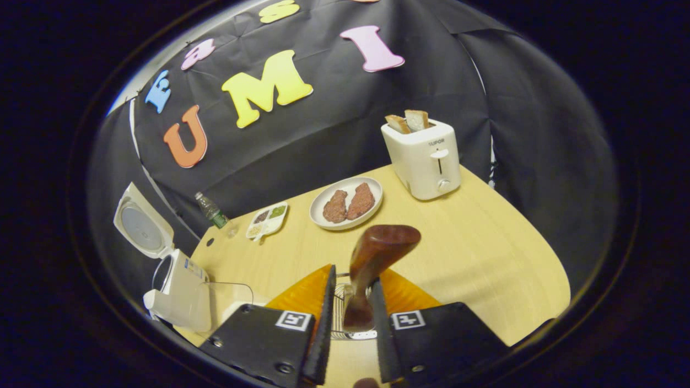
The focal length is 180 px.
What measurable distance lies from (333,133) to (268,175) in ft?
1.107

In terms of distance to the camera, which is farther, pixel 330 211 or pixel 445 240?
pixel 330 211

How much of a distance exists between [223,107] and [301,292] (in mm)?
837

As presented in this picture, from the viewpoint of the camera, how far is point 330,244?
371mm

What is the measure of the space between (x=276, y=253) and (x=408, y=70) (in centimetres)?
83.1

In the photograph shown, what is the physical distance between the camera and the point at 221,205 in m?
0.749

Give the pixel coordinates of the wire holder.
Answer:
(339,311)

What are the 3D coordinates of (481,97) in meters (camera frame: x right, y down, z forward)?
(0.600, -0.493, 0.484)

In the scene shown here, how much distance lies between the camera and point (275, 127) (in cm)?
61.0

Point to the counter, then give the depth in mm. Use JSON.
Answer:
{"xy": [480, 259], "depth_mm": 199}

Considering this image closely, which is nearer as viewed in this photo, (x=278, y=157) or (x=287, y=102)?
(x=287, y=102)

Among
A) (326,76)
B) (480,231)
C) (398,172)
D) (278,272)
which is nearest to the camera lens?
(480,231)

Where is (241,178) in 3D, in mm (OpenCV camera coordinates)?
(-470, -80, 698)

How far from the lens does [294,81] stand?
0.526m

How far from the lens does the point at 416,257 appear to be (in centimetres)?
26.2

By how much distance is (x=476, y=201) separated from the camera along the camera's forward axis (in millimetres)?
297

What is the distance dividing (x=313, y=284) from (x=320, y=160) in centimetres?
61.9

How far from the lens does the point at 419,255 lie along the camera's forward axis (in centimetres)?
26.2

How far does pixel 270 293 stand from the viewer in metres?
0.294
